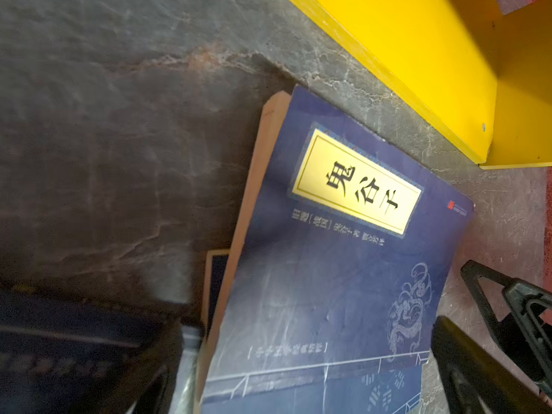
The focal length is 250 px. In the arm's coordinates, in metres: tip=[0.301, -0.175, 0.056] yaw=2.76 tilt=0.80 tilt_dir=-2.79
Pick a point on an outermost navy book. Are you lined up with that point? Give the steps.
Outermost navy book: pixel (351, 226)
Where the gripper would land if it went straight down: (265, 306)
Error right in the image ≈ 0.050 m
Error up in the image ≈ 0.032 m
Image right, in the arm's axes = (cos(yaw), sin(yaw)) = (cos(2.76), sin(2.76)) = (-0.928, 0.372)
Image up, in the arm's axes = (-sin(yaw), cos(yaw)) = (-0.372, -0.928)
Move = error right * image right + error up * image up = 0.050 * (-0.928, 0.372) + 0.032 * (-0.372, -0.928) = (-0.058, -0.011) m
Goal = tip + move = (0.301, -0.175) + (-0.058, -0.011) = (0.243, -0.186) m
Length of the move = sqrt((-0.058)^2 + (-0.011)^2) = 0.059 m
Lined up (within 0.02 m)? 0.059 >= 0.02, so no
